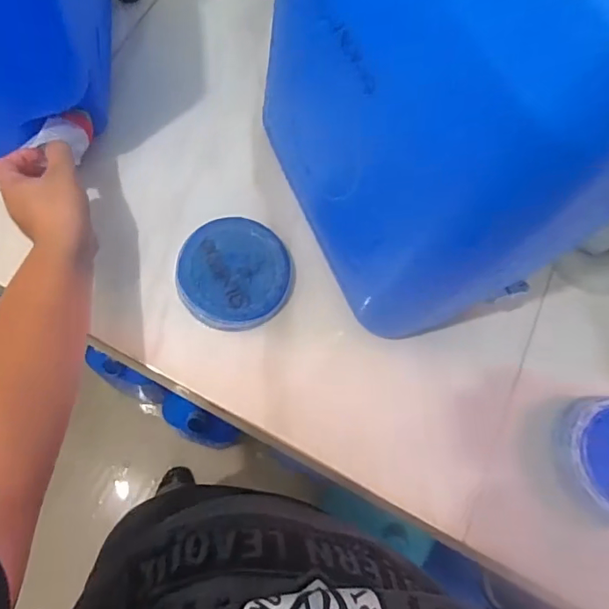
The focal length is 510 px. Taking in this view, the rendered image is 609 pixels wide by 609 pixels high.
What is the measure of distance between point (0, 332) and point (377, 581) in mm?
320

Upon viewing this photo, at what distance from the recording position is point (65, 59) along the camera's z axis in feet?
1.414

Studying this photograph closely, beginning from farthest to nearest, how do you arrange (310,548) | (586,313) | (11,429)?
(586,313) > (310,548) > (11,429)

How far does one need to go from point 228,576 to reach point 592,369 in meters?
0.432

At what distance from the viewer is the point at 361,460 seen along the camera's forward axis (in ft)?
1.748

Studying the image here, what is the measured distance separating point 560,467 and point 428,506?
13.1 cm

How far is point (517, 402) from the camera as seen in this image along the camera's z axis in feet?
1.838

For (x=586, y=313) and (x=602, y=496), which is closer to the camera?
(x=602, y=496)

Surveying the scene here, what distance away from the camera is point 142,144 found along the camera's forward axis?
58.6 centimetres

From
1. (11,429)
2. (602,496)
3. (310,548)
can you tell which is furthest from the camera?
(602,496)

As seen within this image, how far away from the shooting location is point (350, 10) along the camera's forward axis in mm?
324

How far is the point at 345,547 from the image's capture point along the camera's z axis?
0.402 metres

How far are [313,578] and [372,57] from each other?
0.335 meters

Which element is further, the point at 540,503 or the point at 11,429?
the point at 540,503

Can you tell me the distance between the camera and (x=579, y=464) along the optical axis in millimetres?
528

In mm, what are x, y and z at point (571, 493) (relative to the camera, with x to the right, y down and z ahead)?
(246, 176, 533)

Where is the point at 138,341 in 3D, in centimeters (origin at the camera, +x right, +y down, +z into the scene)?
(-17.4, 3.8, 51.7)

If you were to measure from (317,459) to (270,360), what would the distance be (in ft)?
0.349

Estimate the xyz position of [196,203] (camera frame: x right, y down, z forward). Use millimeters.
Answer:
(-127, -118, 581)

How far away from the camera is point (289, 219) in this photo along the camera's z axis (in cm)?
58.2

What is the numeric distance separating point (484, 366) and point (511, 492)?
0.123 m

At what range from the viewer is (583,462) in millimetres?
527
